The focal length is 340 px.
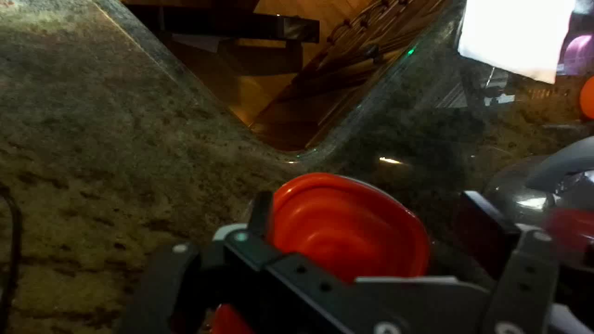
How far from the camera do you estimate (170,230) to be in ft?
1.051

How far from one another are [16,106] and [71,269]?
144mm

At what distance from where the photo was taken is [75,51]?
280 mm

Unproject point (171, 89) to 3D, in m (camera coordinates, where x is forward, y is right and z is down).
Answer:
(0.304, -0.115, -0.071)

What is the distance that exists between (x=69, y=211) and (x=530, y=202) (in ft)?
1.554

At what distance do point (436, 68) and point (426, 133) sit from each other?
0.234ft

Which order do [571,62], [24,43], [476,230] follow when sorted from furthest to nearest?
[571,62]
[24,43]
[476,230]

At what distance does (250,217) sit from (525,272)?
8.9 cm

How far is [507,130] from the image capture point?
41.5 centimetres

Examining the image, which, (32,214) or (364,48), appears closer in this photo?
(32,214)

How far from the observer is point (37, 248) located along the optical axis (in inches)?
11.47

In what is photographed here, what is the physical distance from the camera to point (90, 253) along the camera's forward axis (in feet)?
0.997

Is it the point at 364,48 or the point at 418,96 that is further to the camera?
the point at 364,48

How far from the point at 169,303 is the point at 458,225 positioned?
13.1cm

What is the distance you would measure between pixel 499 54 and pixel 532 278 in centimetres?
38.6

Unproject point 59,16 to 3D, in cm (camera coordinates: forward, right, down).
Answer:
(27.4, -19.3, -12.2)

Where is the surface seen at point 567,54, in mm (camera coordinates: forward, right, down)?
(420, 330, -140)

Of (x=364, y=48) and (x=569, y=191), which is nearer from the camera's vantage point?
(x=569, y=191)

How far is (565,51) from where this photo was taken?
16.45 inches

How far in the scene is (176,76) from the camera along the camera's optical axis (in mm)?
305

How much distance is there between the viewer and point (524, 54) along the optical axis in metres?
0.404

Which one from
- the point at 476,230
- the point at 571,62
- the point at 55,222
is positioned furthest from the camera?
the point at 571,62

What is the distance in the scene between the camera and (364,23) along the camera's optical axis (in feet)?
2.944
